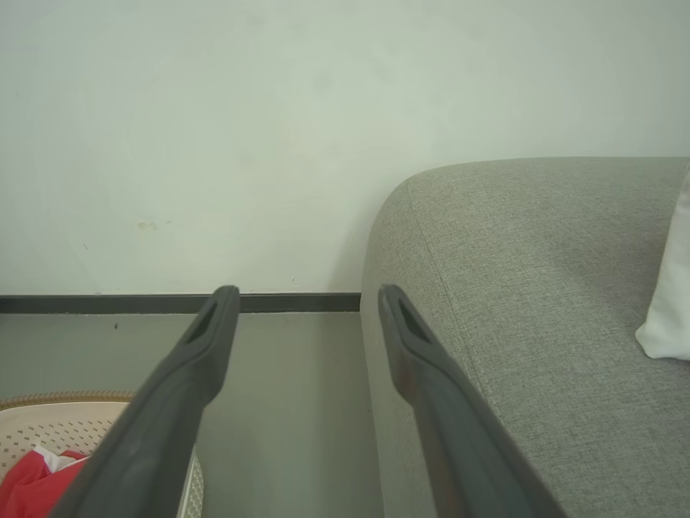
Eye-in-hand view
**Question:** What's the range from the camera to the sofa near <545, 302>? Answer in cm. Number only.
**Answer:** 23.6

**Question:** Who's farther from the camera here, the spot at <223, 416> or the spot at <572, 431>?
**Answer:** spot at <223, 416>

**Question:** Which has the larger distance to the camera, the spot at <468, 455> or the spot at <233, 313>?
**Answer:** spot at <233, 313>

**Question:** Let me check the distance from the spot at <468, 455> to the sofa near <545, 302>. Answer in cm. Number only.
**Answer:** 20.6

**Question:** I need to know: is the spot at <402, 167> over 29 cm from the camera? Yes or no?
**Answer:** Yes

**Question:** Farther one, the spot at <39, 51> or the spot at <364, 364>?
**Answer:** spot at <364, 364>

